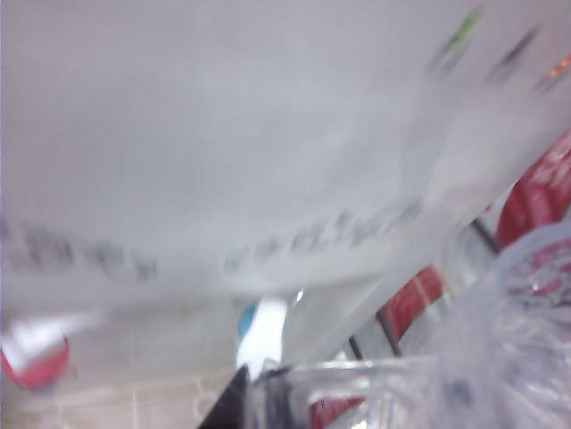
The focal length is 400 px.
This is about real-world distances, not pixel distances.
distance from point (250, 340) to point (224, 46) is roughly 5.2 inches
The segment joining point (326, 224) and point (202, 255) has a length of 1.9 inches.
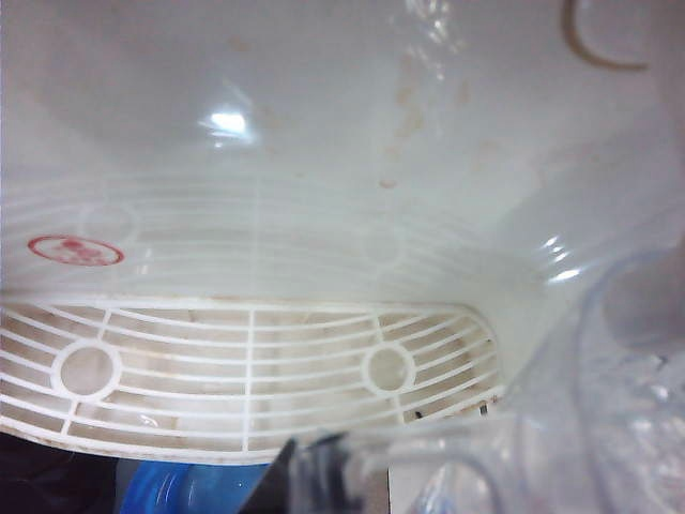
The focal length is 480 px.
distance from point (524, 91) to point (256, 292) is roughly 5.6 inches
The segment joining point (197, 206) and point (446, 151) has a length of 2.5 inches.
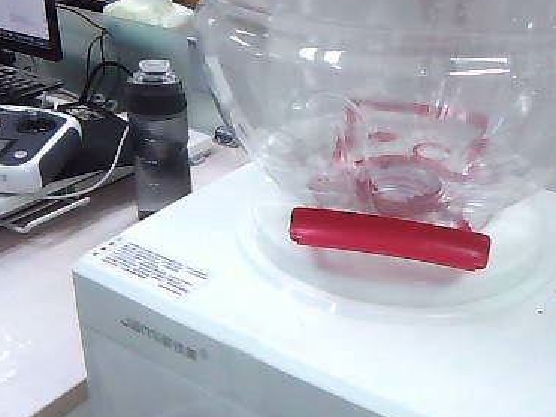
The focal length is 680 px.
distance from point (474, 326) to point (189, 393) is roughly 6.7 inches
The segment joining point (230, 314) and point (269, 94) has a length of 4.9 inches.
